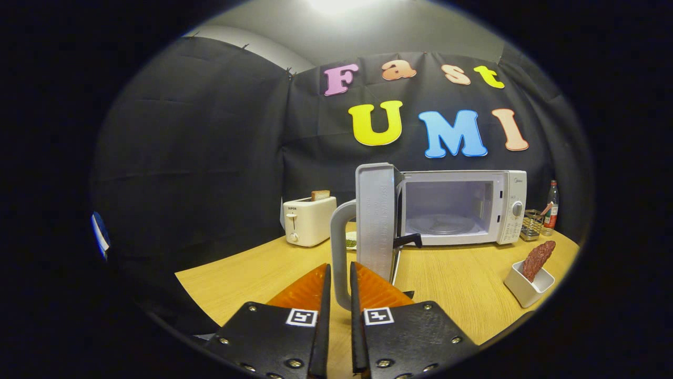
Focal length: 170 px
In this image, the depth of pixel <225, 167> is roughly 701 mm.
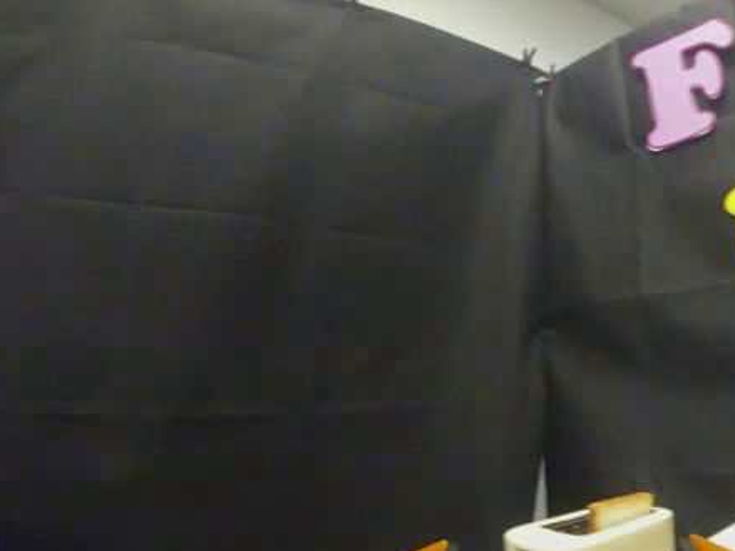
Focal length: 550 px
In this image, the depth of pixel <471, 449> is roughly 992 mm.
